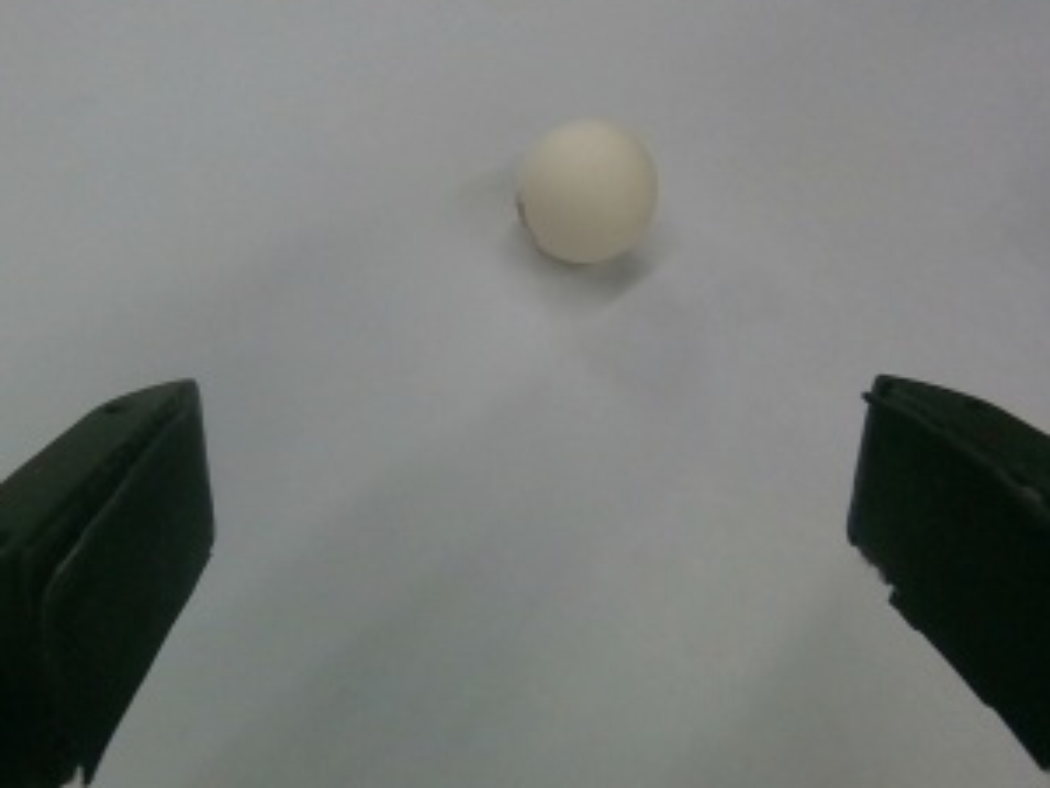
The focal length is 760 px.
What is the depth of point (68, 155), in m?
0.232
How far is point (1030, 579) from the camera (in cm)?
6.1
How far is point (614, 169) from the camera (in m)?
0.201
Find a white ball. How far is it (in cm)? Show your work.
Location: (586, 201)
Endpoints: (588, 120), (588, 260)
Span in the image = 260 - 120 = 140 px
Real span ~ 3.8 cm
Depth = focal length * real span / span in the image = 760 * 3.8 / 140 = 20.6 cm
